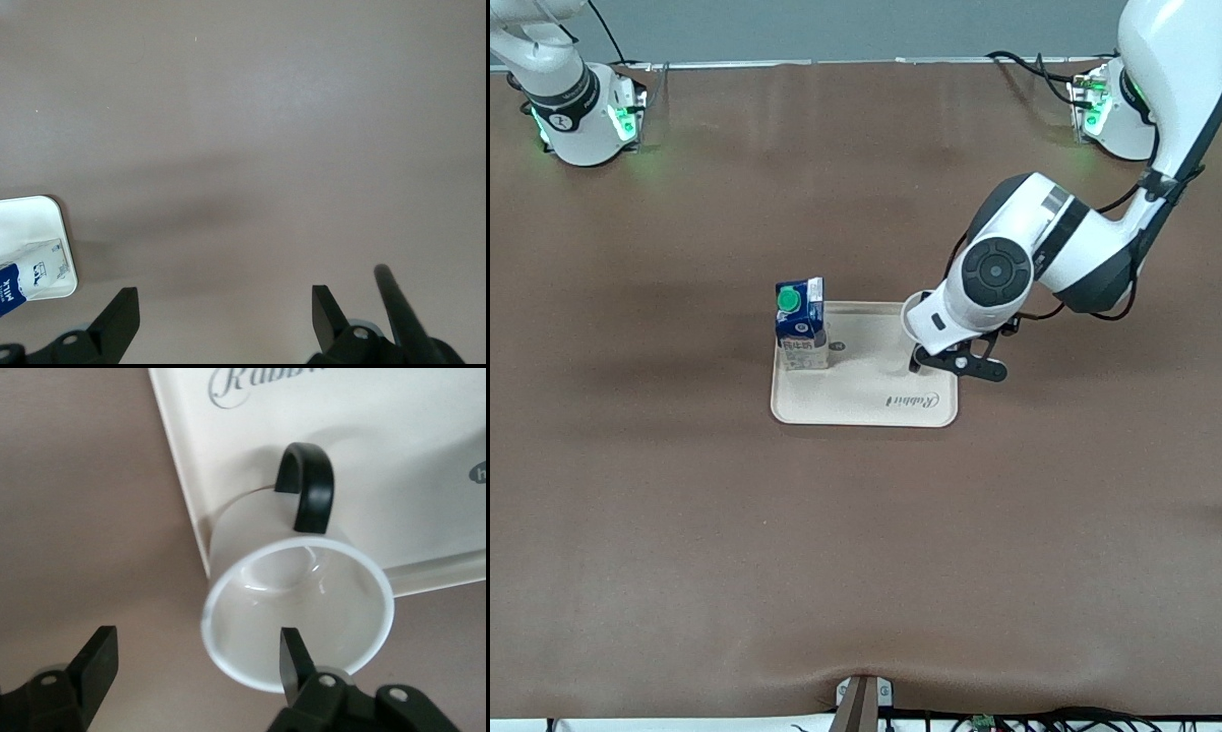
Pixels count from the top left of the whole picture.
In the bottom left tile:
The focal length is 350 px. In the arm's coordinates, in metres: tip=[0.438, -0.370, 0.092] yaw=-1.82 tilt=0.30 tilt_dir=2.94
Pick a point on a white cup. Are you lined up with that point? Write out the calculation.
White cup: pixel (297, 612)
Where the gripper would land: (198, 635)
Error right in the image ≈ 0.066 m
Error up in the image ≈ -0.035 m, ignoring height (the point only appears above the landing spot because of the viewpoint)
Image right, in the arm's axes = (cos(yaw), sin(yaw)) = (cos(-1.82), sin(-1.82)) = (-0.247, -0.969)
Image up, in the arm's axes = (-sin(yaw), cos(yaw)) = (0.969, -0.247)
Move = error right × image right + error up × image up = 0.066 × (-0.247, -0.969) + (-0.035) × (0.969, -0.247) = (-0.050, -0.055) m
New position = tip + move = (0.438, -0.370) + (-0.050, -0.055) = (0.388, -0.425) m
Length of the move = √((-0.050)² + (-0.055)²) = 0.074 m
Lined up (within 0.02 m)? 0.074 ≥ 0.02, so no
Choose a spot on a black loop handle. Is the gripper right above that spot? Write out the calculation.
Black loop handle: pixel (310, 486)
Where the gripper would land: (198, 635)
Error right in the image ≈ 0.053 m
Error up in the image ≈ 0.073 m
Image right, in the arm's axes = (cos(yaw), sin(yaw)) = (cos(-1.82), sin(-1.82)) = (-0.247, -0.969)
Image up, in the arm's axes = (-sin(yaw), cos(yaw)) = (0.969, -0.247)
Move = error right × image right + error up × image up = 0.053 × (-0.247, -0.969) + 0.073 × (0.969, -0.247) = (0.058, -0.069) m
New position = tip + move = (0.438, -0.370) + (0.058, -0.069) = (0.496, -0.439) m
Length of the move = √(0.058² + (-0.069)²) = 0.090 m
Lined up (within 0.02 m)? 0.090 ≥ 0.02, so no
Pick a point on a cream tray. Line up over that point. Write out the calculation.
Cream tray: pixel (399, 397)
Where the gripper would land: (198, 635)
Error right in the image ≈ 0.123 m
Error up in the image ≈ 0.106 m
Image right, in the arm's axes = (cos(yaw), sin(yaw)) = (cos(-1.82), sin(-1.82)) = (-0.247, -0.969)
Image up, in the arm's axes = (-sin(yaw), cos(yaw)) = (0.969, -0.247)
Move = error right × image right + error up × image up = 0.123 × (-0.247, -0.969) + 0.106 × (0.969, -0.247) = (0.072, -0.145) m
New position = tip + move = (0.438, -0.370) + (0.072, -0.145) = (0.510, -0.515) m
Length of the move = √(0.072² + (-0.145)²) = 0.162 m
Lined up before the move (within 0.02 m)? 0.162 ≥ 0.02, so no
